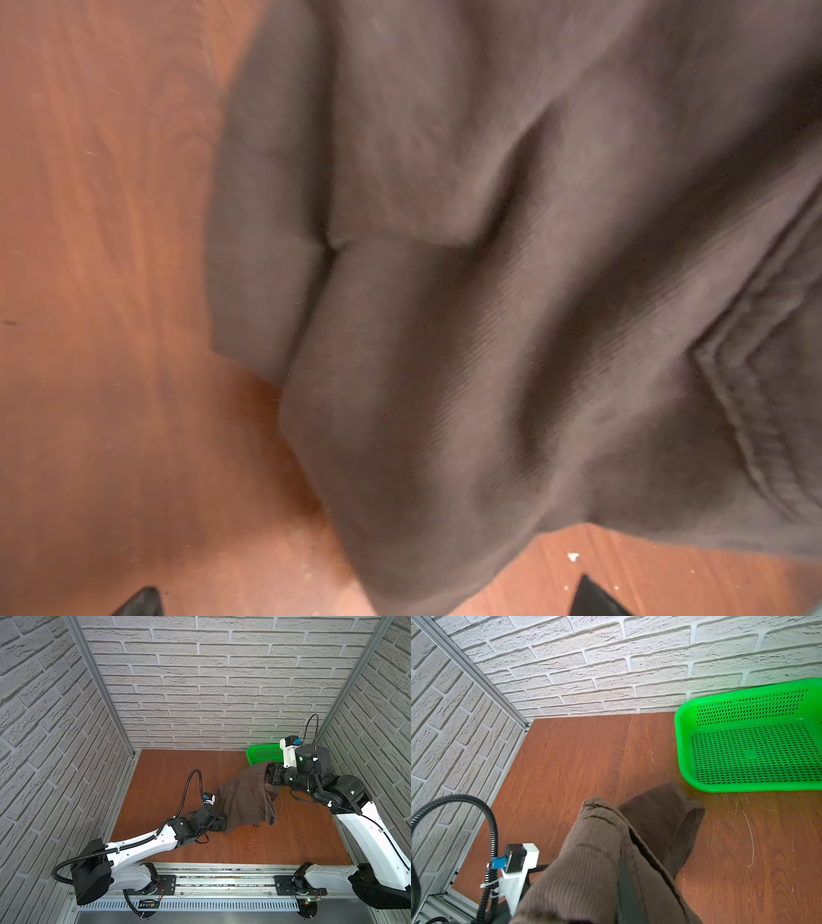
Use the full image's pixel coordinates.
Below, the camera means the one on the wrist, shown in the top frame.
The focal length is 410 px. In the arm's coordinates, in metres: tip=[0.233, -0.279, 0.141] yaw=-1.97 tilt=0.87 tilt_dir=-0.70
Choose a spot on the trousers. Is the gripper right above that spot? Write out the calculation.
Trousers: at (554, 272)
Where the gripper would land: (279, 565)
Offset right in the picture ≈ 0.033 m
Offset up in the picture ≈ 0.066 m
Picture right, in the arm's axes = (cos(yaw), sin(yaw)) = (cos(-1.97), sin(-1.97)) = (-0.389, -0.921)
Picture up, in the arm's axes = (-sin(yaw), cos(yaw)) = (0.921, -0.389)
Move = offset right × picture right + offset up × picture up = 0.033 × (-0.389, -0.921) + 0.066 × (0.921, -0.389) = (0.048, -0.056) m
New position = tip + move = (0.233, -0.279) + (0.048, -0.056) = (0.281, -0.335) m
Length of the move = √(0.048² + (-0.056)²) = 0.074 m
Lined up (within 0.02 m)? 0.074 ≥ 0.02, so no
